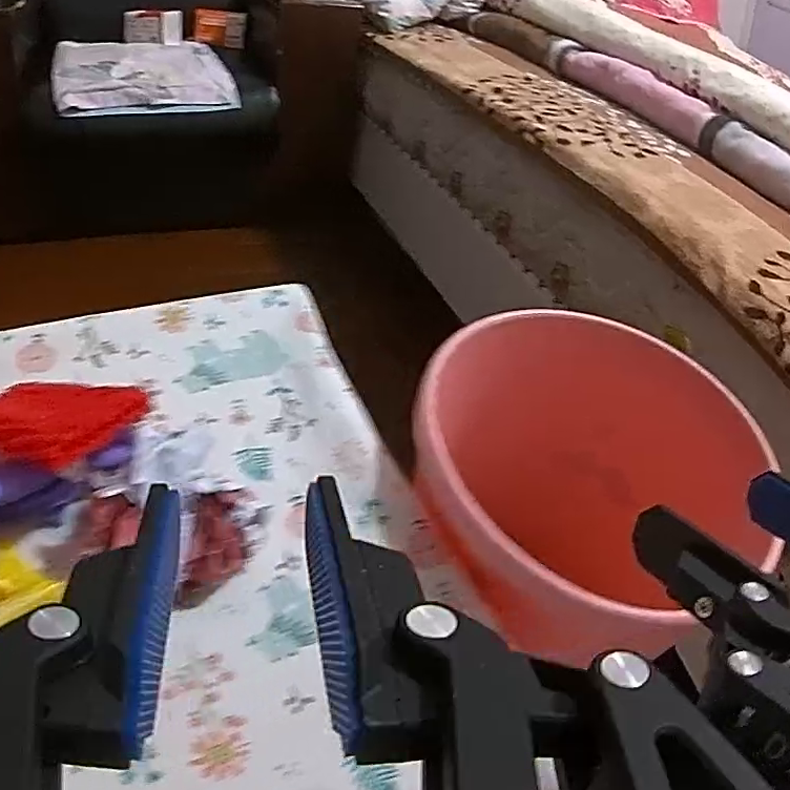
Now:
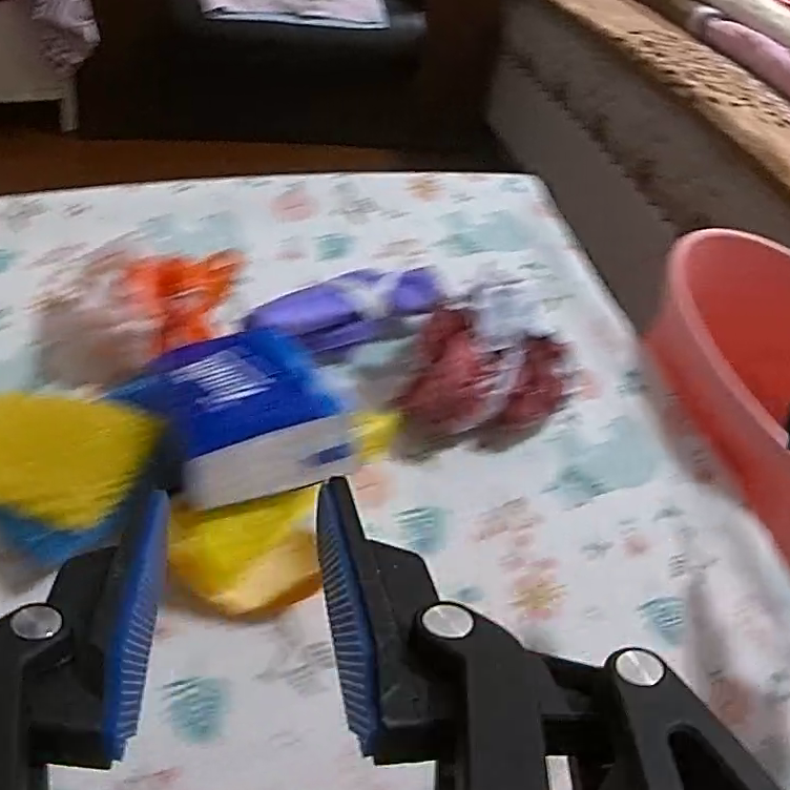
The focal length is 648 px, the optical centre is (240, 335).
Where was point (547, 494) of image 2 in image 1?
[250, 647]
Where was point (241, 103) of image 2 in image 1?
[104, 198]
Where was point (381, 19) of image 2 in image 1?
[233, 99]
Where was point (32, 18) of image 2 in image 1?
out of view
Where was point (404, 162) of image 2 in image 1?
[273, 238]
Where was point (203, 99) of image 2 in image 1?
[67, 198]
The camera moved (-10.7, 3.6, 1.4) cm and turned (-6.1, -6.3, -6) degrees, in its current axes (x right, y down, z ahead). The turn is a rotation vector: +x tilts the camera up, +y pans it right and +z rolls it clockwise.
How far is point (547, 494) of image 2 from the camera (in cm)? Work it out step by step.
Same point in image 1: (250, 647)
Lens distortion: too large to triangulate
Depth by eye ≈ 23.7 cm
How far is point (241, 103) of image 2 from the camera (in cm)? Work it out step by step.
Same point in image 1: (104, 198)
Lens distortion: too large to triangulate
Depth by eye ≈ 132.5 cm
